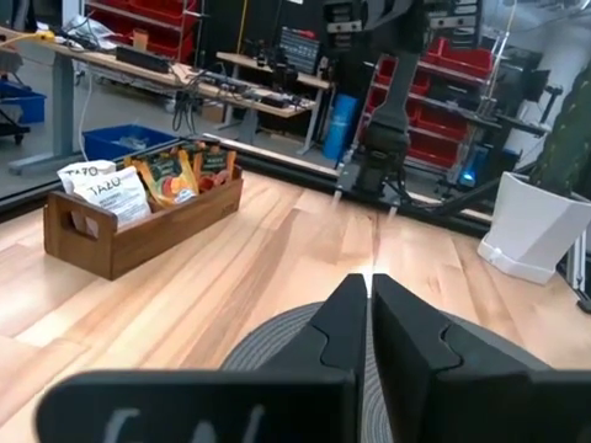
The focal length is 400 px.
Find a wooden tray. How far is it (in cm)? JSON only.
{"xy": [110, 254], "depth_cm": 35.7}
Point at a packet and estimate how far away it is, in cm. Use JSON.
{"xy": [115, 191], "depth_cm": 39.0}
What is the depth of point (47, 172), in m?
2.494
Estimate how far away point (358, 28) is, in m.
0.466
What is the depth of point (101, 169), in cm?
40.7
